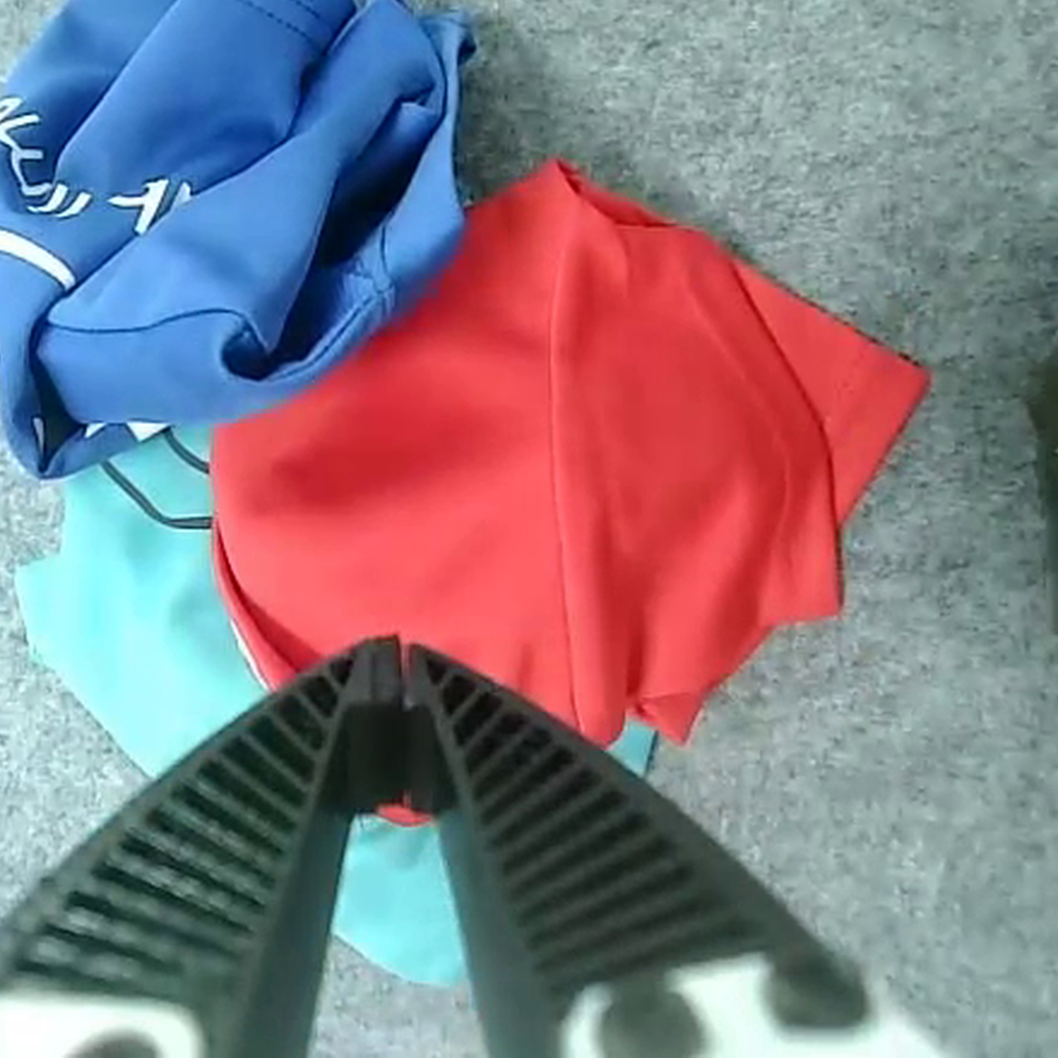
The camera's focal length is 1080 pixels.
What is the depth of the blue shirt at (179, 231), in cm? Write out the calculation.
Actual span ≈ 14.4 cm
Edges: (14, 452), (353, 0)
Span in pixels = √((353 − 14)² + (452 − 0)²) = 565 px
Distance = focal length × actual span / span in pixels = 1080 × 14.4 / 565 = 27.5 cm
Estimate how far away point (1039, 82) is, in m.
0.27
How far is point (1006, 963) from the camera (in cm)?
26.1
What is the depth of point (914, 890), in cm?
26.7
